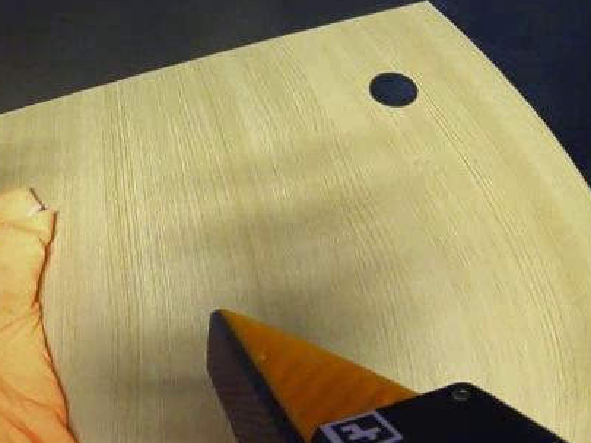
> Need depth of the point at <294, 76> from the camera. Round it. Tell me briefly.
The point at <294, 76> sits about 53 centimeters away.
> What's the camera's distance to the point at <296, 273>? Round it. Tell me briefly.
40 centimeters or so.
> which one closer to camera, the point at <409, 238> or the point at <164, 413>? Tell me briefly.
Going with the point at <164, 413>.
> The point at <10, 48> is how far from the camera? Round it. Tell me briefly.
42 centimeters or so.
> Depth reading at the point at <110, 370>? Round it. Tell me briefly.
It's 35 centimeters away.
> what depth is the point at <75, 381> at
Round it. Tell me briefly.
Its depth is about 34 centimeters.
